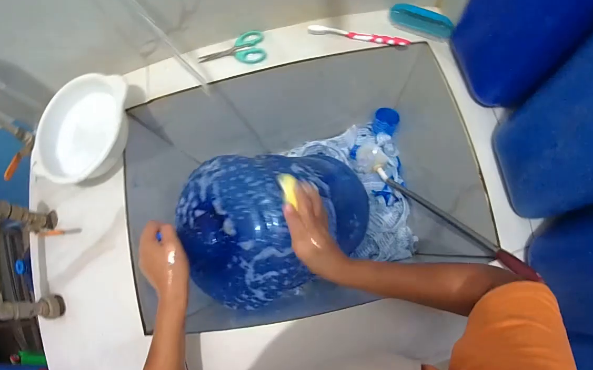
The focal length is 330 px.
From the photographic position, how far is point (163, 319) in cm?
35.9

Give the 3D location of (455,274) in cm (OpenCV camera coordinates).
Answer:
(18.4, 10.3, 33.1)

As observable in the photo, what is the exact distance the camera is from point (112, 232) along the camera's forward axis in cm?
48.9

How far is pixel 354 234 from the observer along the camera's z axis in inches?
25.50

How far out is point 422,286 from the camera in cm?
34.1

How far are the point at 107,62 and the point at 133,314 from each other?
1.462 ft

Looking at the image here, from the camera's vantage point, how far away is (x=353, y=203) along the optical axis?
64.1 centimetres

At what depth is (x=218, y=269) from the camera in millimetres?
466

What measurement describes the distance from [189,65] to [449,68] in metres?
0.48

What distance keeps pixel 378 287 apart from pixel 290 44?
425 millimetres

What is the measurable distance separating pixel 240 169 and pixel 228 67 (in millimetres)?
202

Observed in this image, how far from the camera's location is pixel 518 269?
0.38 meters

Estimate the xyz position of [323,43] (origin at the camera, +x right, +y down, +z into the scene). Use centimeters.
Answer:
(5.1, -25.2, 53.8)

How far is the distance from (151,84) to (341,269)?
46.5 cm

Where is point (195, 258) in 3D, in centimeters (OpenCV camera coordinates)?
(-15.9, 11.8, 49.2)

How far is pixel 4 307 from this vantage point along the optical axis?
12.59 inches

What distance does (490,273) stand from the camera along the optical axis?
323mm
